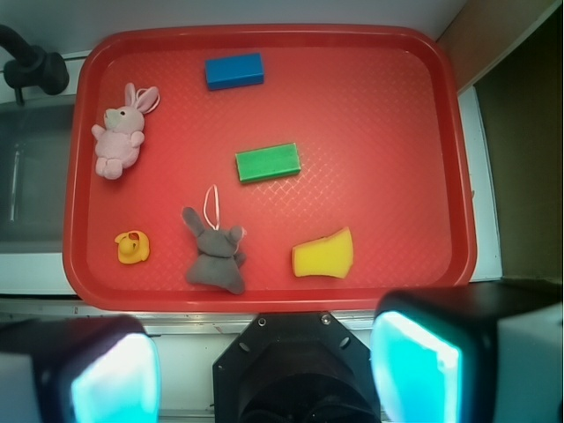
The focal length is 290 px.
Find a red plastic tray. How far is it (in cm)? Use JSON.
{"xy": [422, 133], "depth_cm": 29.8}
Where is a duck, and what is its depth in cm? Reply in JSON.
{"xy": [132, 248], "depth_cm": 27.2}
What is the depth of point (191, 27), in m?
0.30
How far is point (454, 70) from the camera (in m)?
0.30
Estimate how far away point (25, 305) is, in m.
0.28
